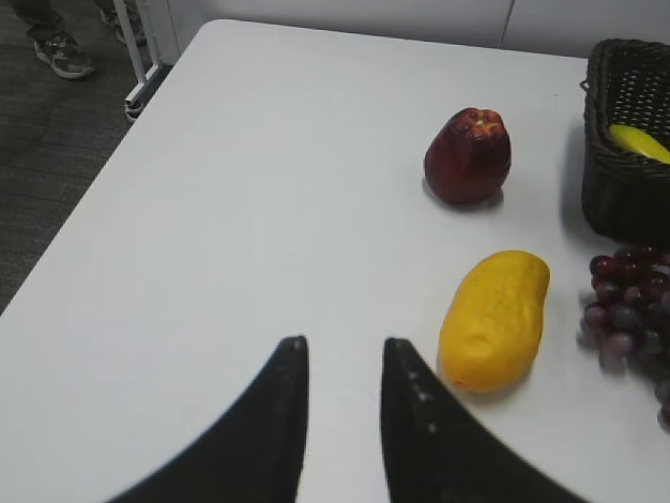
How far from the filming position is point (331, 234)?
0.437 metres

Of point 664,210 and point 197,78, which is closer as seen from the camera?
point 664,210

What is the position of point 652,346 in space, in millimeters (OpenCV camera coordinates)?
(199, 59, 336)

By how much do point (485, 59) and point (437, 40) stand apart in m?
0.077

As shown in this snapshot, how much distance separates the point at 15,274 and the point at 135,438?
1156 millimetres

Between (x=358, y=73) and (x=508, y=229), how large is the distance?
25.8 centimetres

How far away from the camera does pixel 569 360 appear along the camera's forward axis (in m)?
0.370

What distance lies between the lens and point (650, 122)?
505 millimetres

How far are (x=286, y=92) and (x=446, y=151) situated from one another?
8.49 inches

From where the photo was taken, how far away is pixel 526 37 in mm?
631

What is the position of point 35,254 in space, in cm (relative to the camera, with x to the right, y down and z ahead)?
(-75.0, 0.6, 132.9)

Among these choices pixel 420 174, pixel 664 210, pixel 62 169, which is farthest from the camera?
pixel 62 169

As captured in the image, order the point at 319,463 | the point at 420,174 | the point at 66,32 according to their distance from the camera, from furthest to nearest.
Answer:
the point at 66,32, the point at 420,174, the point at 319,463

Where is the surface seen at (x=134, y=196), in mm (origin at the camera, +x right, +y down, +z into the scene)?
(-177, -49, 464)

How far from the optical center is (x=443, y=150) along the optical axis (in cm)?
42.9

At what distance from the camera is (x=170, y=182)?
475mm

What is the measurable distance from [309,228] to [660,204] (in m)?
0.264

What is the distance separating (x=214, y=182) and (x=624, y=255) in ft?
1.097

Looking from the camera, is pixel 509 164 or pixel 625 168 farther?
pixel 509 164

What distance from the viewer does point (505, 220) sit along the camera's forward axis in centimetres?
45.0

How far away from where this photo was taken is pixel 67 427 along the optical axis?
344mm

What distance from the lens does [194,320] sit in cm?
38.7

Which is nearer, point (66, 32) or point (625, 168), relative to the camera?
point (625, 168)
